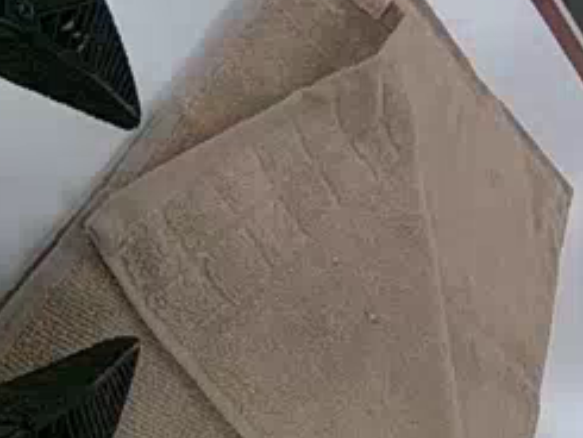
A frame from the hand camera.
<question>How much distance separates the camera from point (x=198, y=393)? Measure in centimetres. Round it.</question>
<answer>22 cm</answer>
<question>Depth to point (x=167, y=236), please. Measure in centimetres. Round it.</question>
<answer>23 cm</answer>
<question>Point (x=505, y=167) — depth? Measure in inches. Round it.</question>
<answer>16 in</answer>
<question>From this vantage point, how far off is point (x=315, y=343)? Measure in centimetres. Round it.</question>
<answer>26 cm</answer>
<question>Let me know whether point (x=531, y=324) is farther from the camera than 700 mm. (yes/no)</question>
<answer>No</answer>
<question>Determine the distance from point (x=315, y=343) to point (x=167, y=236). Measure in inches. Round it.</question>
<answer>4 in</answer>
